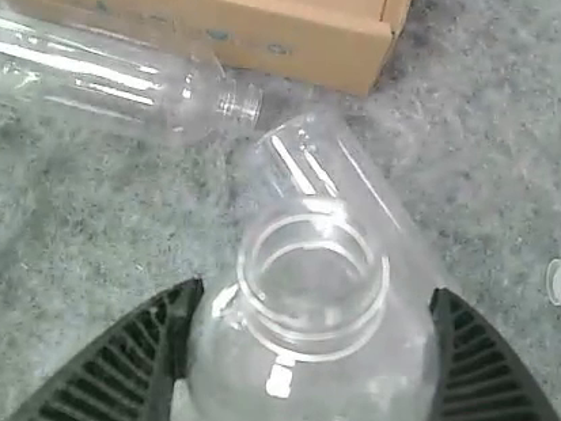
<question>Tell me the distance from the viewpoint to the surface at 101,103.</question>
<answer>approx. 25.8 centimetres</answer>
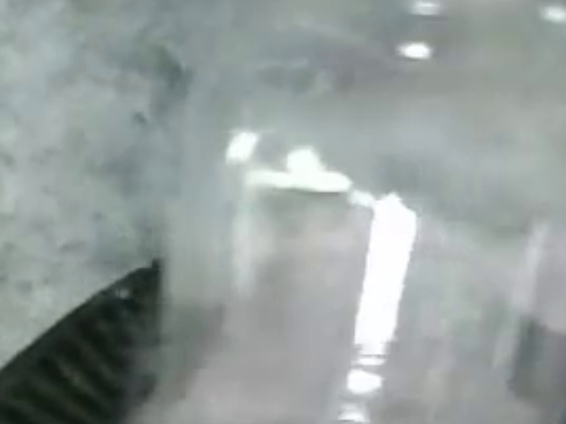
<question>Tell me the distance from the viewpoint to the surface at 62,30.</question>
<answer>approx. 11.2 centimetres</answer>
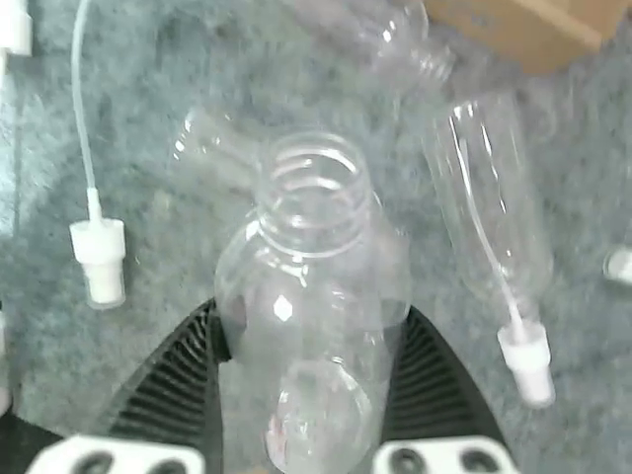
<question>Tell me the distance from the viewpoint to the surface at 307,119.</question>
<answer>approx. 21.7 centimetres</answer>
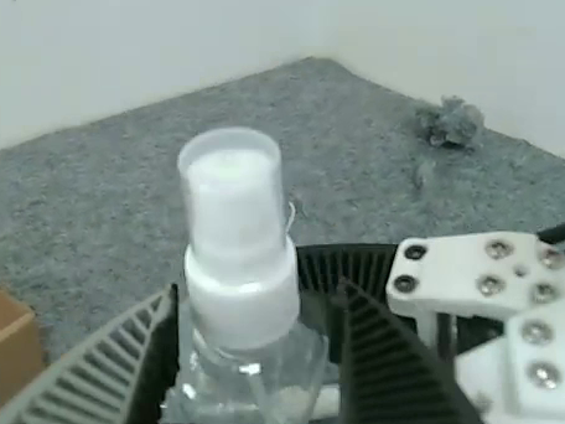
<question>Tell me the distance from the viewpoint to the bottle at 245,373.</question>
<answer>approx. 13.6 centimetres</answer>
